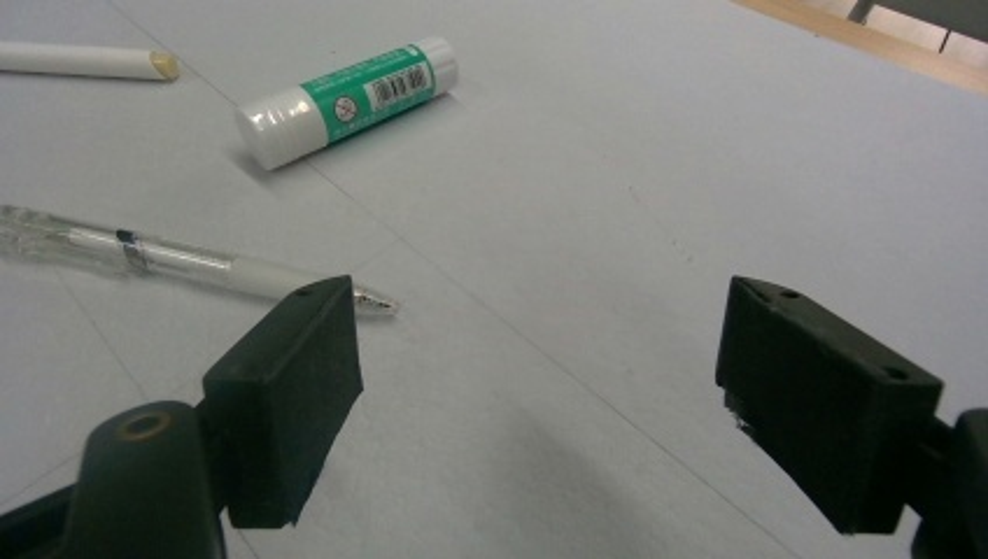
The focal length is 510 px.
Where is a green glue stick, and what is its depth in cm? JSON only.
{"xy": [320, 110], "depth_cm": 19.7}
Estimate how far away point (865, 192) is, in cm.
22.2
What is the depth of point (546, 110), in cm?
24.2
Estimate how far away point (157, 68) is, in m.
0.230
